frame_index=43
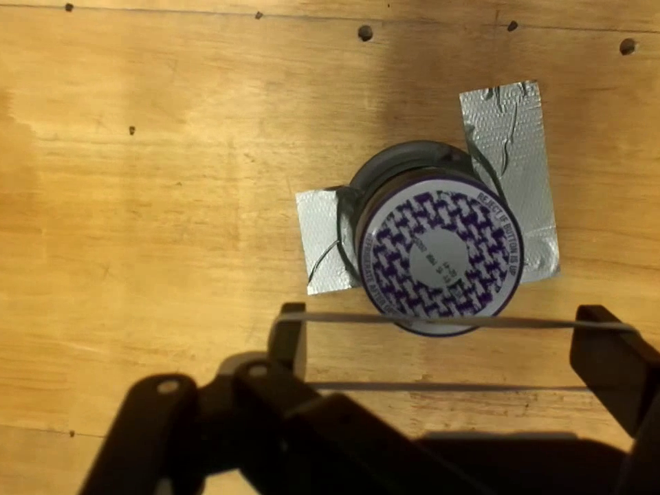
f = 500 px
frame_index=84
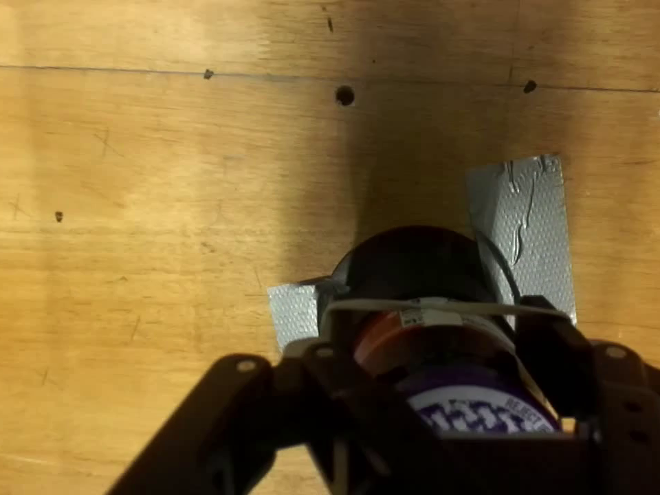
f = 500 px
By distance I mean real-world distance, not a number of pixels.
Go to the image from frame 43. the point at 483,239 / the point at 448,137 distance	5.7 inches
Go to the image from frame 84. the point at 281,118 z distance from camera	10.3 inches
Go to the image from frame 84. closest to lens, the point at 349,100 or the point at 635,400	The point at 635,400
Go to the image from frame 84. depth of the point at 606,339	11.1 inches
